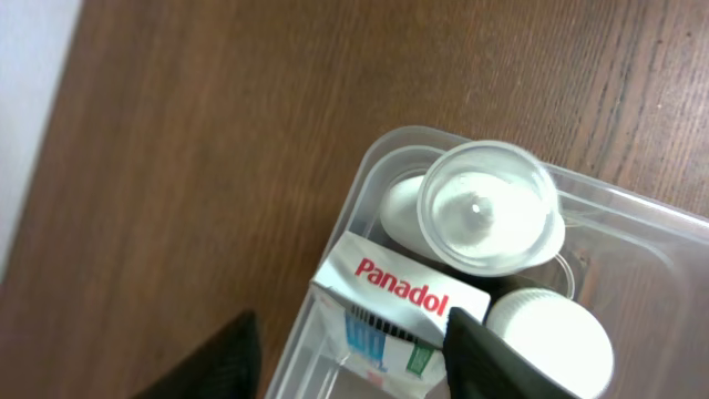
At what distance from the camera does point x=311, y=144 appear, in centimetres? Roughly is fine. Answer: about 24 centimetres
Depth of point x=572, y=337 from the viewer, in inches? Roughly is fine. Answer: about 4 inches
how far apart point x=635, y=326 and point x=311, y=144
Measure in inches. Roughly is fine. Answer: about 8 inches
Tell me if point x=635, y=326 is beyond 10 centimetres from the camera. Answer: yes
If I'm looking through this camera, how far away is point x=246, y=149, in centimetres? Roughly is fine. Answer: about 25 centimetres
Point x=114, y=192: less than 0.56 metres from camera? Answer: yes
